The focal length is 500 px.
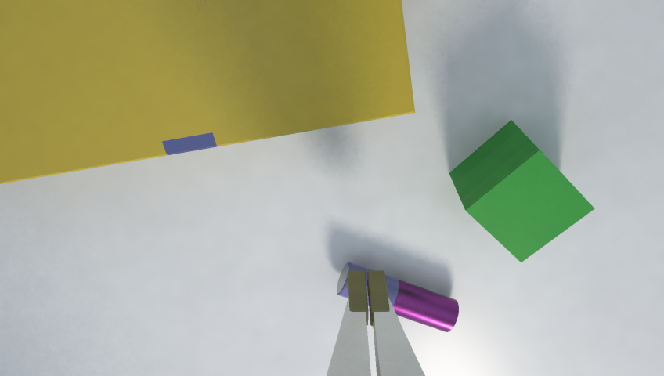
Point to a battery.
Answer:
(410, 301)

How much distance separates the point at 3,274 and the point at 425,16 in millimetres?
206

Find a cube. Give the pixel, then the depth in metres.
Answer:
[517,193], 0.161 metres

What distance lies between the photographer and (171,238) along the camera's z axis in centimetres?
20.8

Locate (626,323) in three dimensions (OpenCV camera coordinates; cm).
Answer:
(13.0, 6.0, 22.0)

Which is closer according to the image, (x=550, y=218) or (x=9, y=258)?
(x=550, y=218)

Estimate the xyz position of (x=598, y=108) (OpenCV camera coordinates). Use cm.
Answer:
(9.5, -2.8, 17.8)

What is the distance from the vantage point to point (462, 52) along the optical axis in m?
0.171

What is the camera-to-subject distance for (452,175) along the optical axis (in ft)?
0.613

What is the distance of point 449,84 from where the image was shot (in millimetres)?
176

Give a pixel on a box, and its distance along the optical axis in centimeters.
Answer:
(188, 76), 13.9 centimeters

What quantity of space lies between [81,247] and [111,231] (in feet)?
0.054

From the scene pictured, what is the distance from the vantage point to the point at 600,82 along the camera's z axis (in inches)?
6.84

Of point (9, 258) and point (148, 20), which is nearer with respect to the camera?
point (148, 20)

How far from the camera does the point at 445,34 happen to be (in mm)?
168

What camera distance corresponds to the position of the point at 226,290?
0.219m

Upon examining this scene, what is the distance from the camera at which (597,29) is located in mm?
166

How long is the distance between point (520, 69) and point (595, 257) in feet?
0.291

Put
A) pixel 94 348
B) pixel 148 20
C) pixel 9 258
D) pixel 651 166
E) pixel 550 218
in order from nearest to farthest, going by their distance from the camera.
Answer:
pixel 148 20
pixel 550 218
pixel 651 166
pixel 9 258
pixel 94 348

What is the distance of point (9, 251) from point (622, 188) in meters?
0.252
